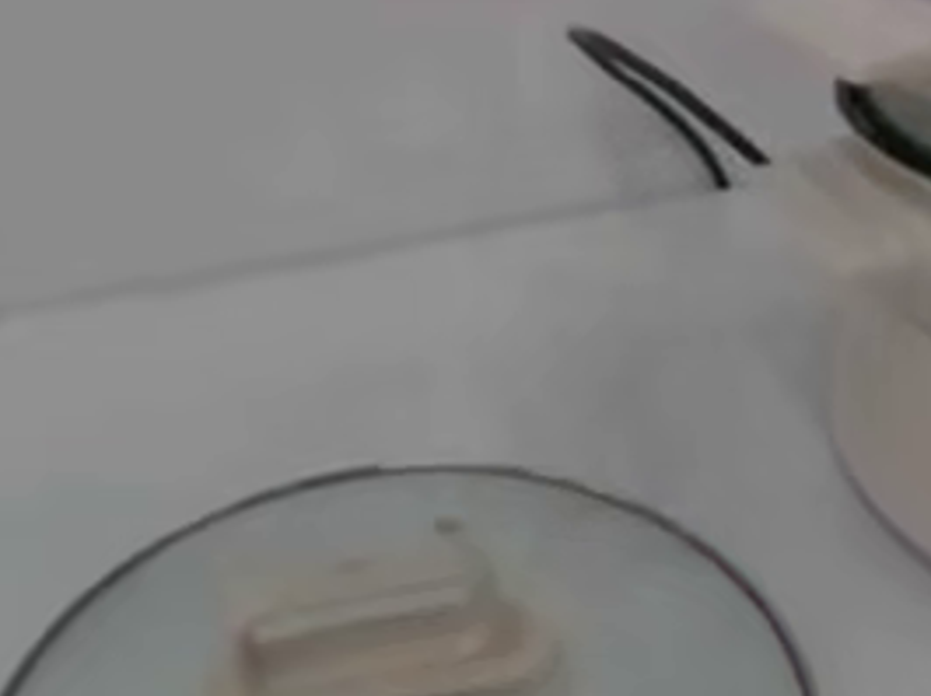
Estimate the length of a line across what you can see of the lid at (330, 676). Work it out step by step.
True size ~ 26.5 cm
Edge pixels: (15, 676), (803, 676)
Size in the image = 803 - 15 = 788 px
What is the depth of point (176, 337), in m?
0.604
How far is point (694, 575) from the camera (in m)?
0.408
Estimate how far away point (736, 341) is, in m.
0.535
